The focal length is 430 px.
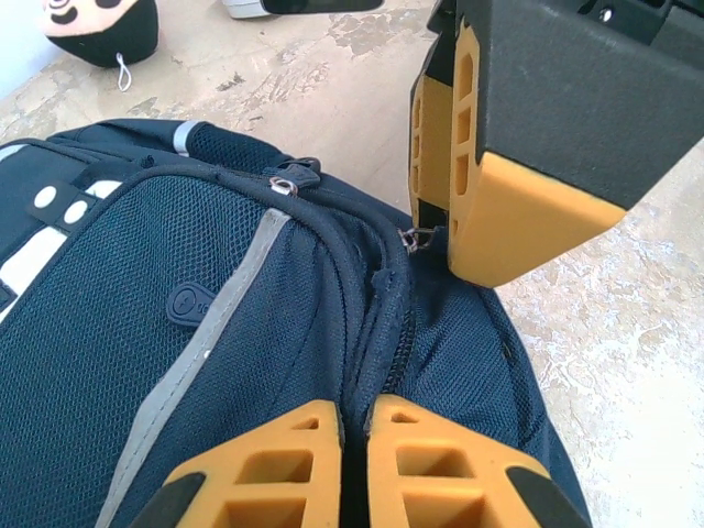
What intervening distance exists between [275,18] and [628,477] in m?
0.562

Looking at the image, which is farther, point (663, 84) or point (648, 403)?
point (648, 403)

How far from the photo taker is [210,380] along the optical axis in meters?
0.123

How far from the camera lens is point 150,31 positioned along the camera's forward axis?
48.7 centimetres

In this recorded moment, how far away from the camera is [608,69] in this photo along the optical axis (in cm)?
8.6

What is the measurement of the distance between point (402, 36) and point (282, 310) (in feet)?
1.411

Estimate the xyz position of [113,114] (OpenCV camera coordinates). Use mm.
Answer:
(-246, -156, 448)

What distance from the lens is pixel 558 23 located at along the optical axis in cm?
8.4

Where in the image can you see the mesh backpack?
(132,363)

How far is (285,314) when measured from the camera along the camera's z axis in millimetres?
127

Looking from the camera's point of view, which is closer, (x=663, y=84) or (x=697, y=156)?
(x=663, y=84)

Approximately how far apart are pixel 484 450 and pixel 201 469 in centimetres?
4.3

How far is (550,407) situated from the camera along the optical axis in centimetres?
22.9

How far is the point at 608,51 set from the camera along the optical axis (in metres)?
0.085

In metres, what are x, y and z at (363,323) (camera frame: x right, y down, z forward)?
(0.004, 0.014, 0.104)

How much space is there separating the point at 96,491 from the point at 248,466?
86 mm

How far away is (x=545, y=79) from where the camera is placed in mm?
87

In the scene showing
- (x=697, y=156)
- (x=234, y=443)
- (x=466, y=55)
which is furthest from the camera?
(x=697, y=156)
